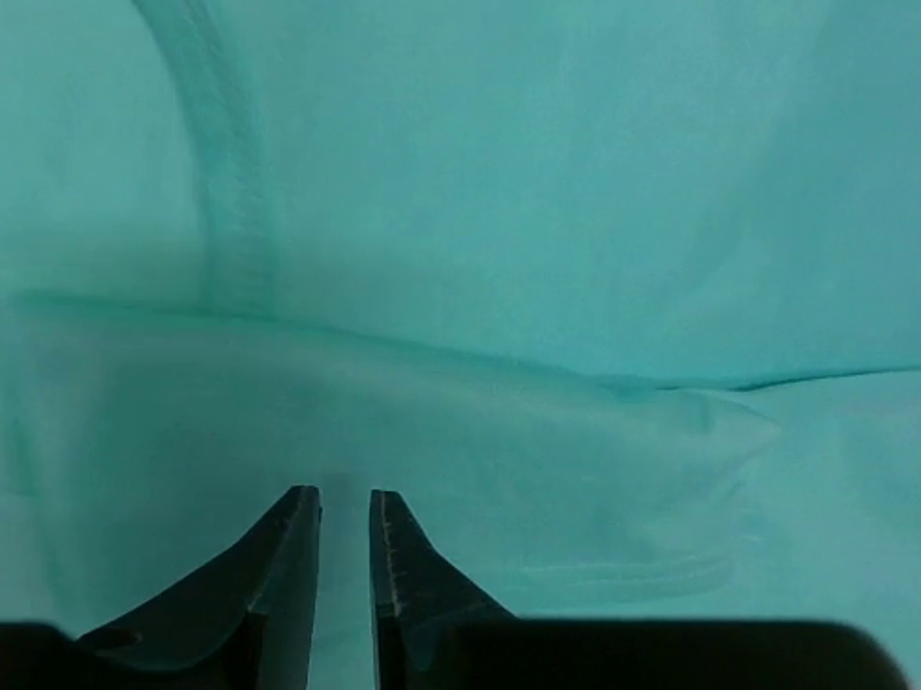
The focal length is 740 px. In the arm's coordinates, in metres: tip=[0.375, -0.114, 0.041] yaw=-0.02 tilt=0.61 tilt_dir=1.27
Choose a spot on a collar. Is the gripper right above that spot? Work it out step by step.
Collar: pixel (224, 173)
Spot straight below the gripper: (327, 468)
Gap right in the image ≈ -0.020 m
Gap up in the image ≈ 0.065 m
Image right, in the arm's axes = (cos(yaw), sin(yaw)) = (cos(-0.02), sin(-0.02)) = (1.000, -0.020)
Image up, in the arm's axes = (-sin(yaw), cos(yaw)) = (0.020, 1.000)
Move = gap right * image right + gap up * image up = -0.020 * (1.000, -0.020) + 0.065 * (0.020, 1.000) = (-0.019, 0.065) m
Goal = tip + move = (0.375, -0.114) + (-0.019, 0.065) = (0.356, -0.049) m
Length of the move = sqrt((-0.019)^2 + 0.065^2) = 0.068 m
Lined up (within 0.02 m)? 0.068 >= 0.02, so no
